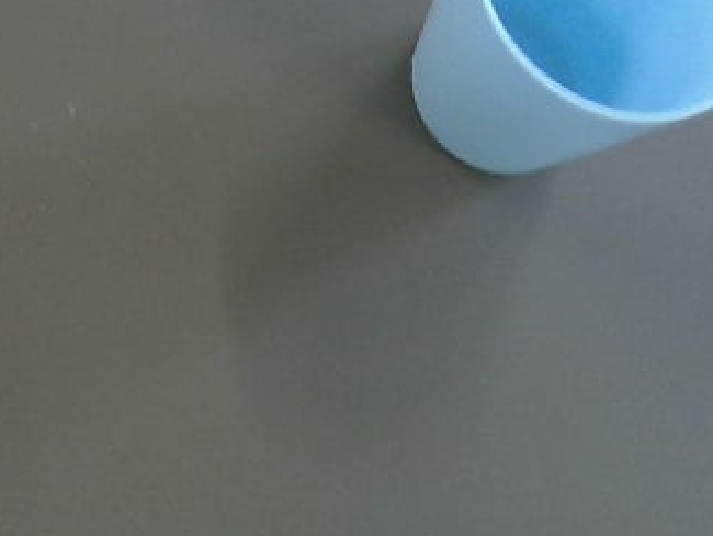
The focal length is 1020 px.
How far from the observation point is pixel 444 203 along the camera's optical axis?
0.279m

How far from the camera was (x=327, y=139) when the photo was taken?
0.276m

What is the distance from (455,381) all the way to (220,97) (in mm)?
97

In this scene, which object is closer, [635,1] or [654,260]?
[635,1]

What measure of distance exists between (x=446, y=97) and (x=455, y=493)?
0.101m

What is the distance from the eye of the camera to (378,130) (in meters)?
0.279

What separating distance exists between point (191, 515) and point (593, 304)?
0.123m

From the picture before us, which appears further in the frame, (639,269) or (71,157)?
(639,269)

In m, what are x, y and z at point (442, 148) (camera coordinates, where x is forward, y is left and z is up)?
(0.282, -0.023, 0.032)

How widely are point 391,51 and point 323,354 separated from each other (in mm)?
85

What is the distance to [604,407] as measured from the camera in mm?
279

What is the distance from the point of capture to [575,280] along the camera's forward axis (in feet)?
0.930

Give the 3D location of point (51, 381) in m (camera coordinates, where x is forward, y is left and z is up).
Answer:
(0.250, 0.076, -0.028)

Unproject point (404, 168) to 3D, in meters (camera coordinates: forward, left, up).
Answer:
(0.279, -0.013, 0.027)

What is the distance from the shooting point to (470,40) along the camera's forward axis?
0.228 meters

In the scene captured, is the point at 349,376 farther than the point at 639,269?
No

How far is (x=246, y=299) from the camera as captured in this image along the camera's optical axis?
26.4 cm

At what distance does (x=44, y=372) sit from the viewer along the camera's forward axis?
0.822ft

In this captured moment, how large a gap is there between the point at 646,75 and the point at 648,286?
2.36 inches

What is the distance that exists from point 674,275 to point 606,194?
0.098ft

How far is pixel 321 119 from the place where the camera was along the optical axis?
0.276m
